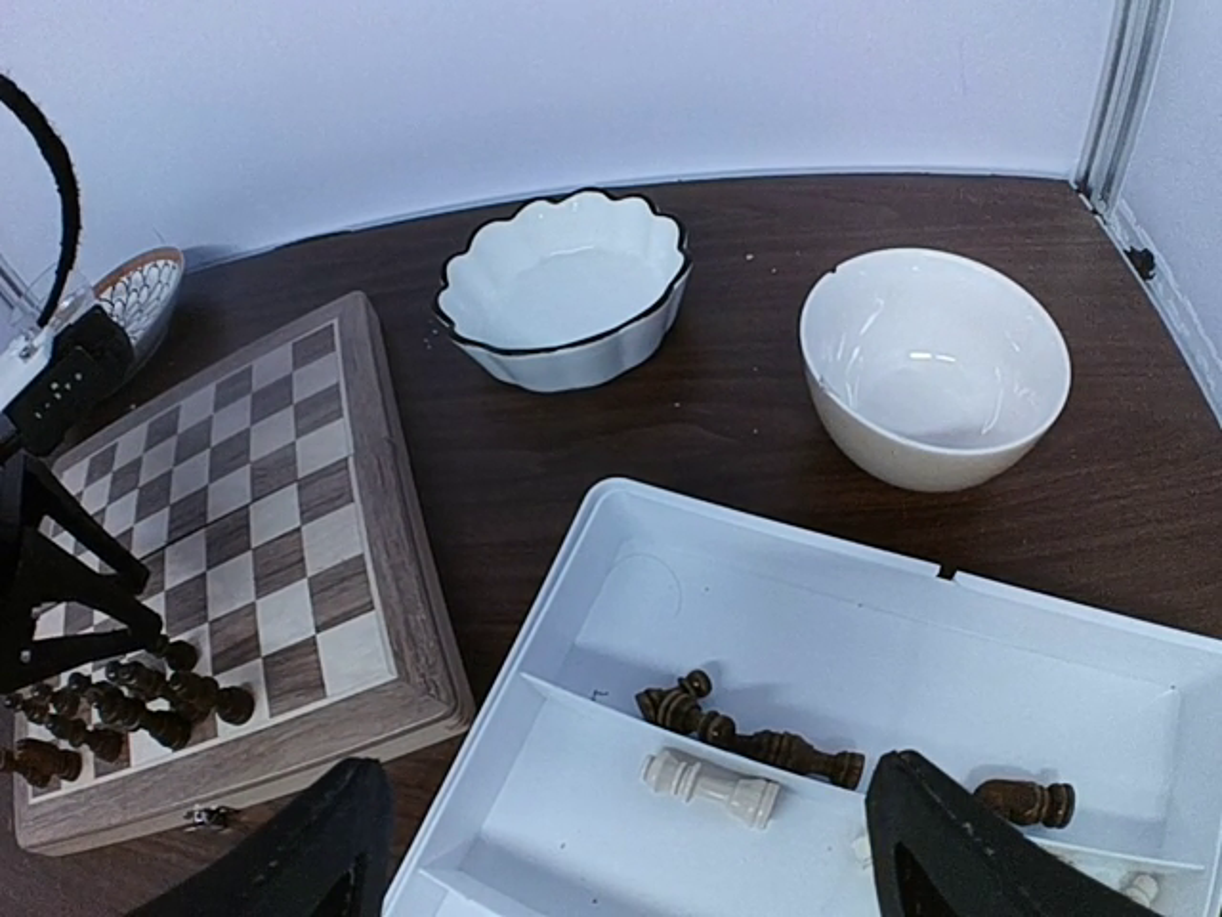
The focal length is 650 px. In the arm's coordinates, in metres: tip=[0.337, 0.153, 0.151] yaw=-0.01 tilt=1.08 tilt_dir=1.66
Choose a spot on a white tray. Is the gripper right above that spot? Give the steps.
White tray: pixel (833, 640)
Going straight down, the gripper lands at: (700, 842)
Gap right in the image ≈ 0.055 m
Gap up in the image ≈ 0.073 m
Image right, in the arm's axes = (cos(yaw), sin(yaw)) = (cos(-0.01), sin(-0.01)) = (1.000, -0.010)
Image up, in the arm's axes = (-sin(yaw), cos(yaw)) = (0.010, 1.000)
Move = gap right × image right + gap up × image up = 0.055 × (1.000, -0.010) + 0.073 × (0.010, 1.000) = (0.056, 0.072) m
Goal = tip + move = (0.337, 0.153) + (0.056, 0.072) = (0.393, 0.225) m
Distance to move = √(0.056² + 0.072²) = 0.091 m
Lined up (within 0.02 m)? 0.091 ≥ 0.02, so no
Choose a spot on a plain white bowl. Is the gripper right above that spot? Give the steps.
Plain white bowl: pixel (936, 358)
Going straight down, the gripper lands at: (700, 842)
Gap right in the image ≈ 0.131 m
Gap up in the image ≈ 0.195 m
Image right, in the arm's axes = (cos(yaw), sin(yaw)) = (cos(-0.01), sin(-0.01)) = (1.000, -0.010)
Image up, in the arm's axes = (-sin(yaw), cos(yaw)) = (0.010, 1.000)
Move = gap right × image right + gap up × image up = 0.131 × (1.000, -0.010) + 0.195 × (0.010, 1.000) = (0.133, 0.194) m
Goal = tip + move = (0.337, 0.153) + (0.133, 0.194) = (0.470, 0.347) m
Distance to move = √(0.133² + 0.194²) = 0.235 m
Lined up (within 0.02 m)? 0.235 ≥ 0.02, so no
